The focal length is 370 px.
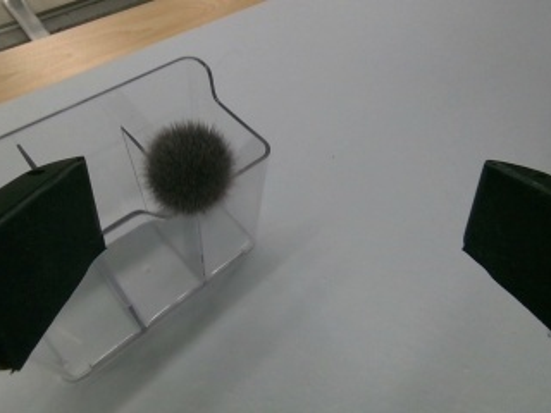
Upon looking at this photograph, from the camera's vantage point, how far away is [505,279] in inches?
3.28

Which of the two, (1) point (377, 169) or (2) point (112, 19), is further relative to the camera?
(2) point (112, 19)

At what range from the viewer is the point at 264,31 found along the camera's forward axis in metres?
0.364

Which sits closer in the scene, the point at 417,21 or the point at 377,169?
the point at 377,169

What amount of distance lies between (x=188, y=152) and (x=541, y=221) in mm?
82

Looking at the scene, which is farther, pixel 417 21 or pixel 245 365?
pixel 417 21

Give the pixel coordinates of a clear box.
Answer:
(236, 129)

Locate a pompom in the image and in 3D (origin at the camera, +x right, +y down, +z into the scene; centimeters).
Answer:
[188,166], at (-2.4, -1.1, 10.1)

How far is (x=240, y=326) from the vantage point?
0.206 metres

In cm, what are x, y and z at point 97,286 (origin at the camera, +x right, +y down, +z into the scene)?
(-10.1, 4.5, 20.7)

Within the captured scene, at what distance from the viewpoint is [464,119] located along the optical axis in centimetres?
31.9

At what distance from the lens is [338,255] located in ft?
0.777

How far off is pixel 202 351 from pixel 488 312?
0.168m

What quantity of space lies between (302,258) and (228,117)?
102mm

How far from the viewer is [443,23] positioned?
0.405 m

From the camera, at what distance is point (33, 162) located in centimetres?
13.9

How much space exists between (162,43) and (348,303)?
283mm

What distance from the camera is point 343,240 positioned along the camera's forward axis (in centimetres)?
24.3

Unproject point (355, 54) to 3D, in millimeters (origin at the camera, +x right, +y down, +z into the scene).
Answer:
(76, -145, 357)
